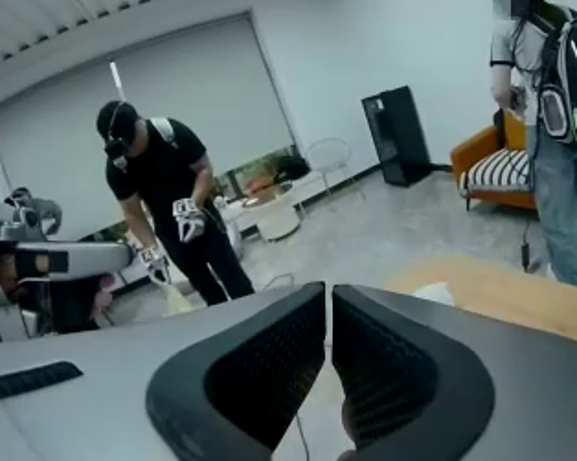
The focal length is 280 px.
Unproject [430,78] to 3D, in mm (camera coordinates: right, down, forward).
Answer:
(1370, -1416, 2158)

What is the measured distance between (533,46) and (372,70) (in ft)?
8.571

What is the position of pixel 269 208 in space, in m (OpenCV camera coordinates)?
(-0.204, -0.225, 2.948)

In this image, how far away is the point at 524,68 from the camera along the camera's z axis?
64.9 cm

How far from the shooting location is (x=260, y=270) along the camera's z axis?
2.503 metres

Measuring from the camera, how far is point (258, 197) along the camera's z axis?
3.155 meters

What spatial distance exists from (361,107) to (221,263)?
2794 mm

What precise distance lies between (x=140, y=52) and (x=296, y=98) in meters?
1.913

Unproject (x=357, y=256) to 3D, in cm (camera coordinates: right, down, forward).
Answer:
(51.2, 20.5, 209.6)

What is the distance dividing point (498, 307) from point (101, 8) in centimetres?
372.7

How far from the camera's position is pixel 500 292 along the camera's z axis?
0.735 m

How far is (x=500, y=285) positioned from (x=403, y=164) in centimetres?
218.5

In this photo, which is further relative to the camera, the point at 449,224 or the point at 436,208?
the point at 436,208

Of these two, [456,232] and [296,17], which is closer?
[456,232]

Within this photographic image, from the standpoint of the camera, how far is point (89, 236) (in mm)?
2994

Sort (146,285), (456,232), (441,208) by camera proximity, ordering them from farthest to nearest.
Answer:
(146,285), (441,208), (456,232)

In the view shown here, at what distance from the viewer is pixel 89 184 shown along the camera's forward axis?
2.838m

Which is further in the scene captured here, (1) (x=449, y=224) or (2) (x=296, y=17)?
(2) (x=296, y=17)

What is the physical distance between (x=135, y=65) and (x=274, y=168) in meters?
2.046

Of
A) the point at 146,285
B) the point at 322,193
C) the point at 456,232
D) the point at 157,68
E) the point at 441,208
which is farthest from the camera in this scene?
the point at 322,193

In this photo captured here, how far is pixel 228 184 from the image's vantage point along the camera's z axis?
333.9 cm

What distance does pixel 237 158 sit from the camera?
3.259 m

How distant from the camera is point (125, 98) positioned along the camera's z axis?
2.681m
